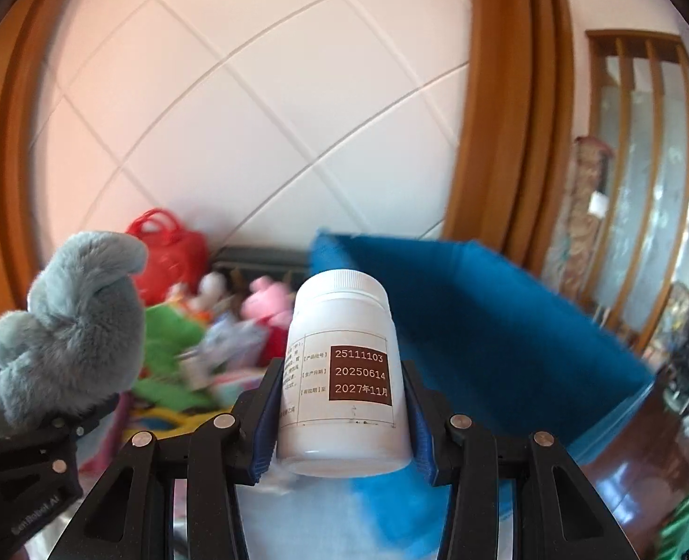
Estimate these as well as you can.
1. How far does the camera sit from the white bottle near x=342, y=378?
8.9 centimeters
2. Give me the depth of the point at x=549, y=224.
89.4 centimeters
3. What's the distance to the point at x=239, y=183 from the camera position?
75.1 centimeters
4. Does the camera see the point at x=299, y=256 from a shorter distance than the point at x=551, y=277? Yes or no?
yes
